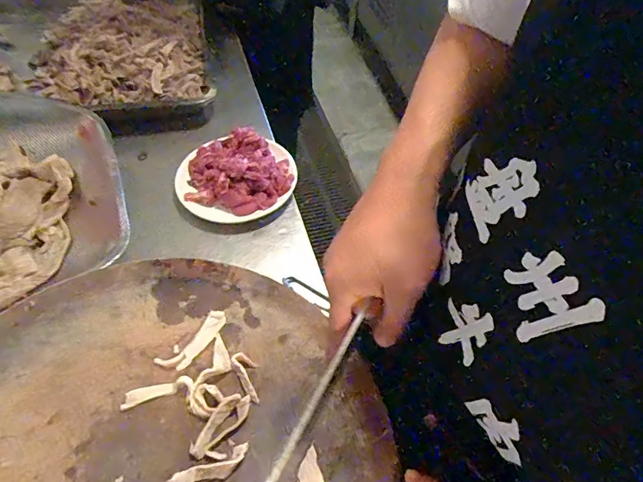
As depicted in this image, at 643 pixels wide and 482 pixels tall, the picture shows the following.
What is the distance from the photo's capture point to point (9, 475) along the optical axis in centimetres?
35.4

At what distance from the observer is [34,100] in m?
0.640

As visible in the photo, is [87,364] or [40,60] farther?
[40,60]

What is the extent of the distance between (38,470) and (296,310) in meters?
0.246

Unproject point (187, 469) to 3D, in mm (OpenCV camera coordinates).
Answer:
(-105, 180, 357)

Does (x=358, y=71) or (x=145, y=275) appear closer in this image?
(x=145, y=275)

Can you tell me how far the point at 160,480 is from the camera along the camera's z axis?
35.8cm

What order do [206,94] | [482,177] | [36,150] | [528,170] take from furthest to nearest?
[206,94], [36,150], [482,177], [528,170]

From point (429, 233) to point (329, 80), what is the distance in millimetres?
1743

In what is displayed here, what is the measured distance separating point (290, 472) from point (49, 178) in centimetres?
47.6

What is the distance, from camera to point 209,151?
641 millimetres

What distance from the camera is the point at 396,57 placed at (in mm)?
1976

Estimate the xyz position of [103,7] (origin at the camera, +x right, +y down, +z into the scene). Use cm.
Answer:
(-35.5, -38.1, 74.0)

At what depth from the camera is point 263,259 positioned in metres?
0.588

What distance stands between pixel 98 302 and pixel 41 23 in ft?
2.037

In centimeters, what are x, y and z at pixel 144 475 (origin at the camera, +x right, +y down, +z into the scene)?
(-14.1, 18.6, 36.0)

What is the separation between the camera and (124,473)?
360 millimetres

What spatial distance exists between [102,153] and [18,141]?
105mm

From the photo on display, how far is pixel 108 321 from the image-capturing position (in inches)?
17.16

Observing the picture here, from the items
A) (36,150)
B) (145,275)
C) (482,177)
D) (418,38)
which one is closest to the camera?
(482,177)

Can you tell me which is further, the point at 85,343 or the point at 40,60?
the point at 40,60

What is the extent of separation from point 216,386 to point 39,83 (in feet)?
2.043

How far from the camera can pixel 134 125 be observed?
0.667 metres
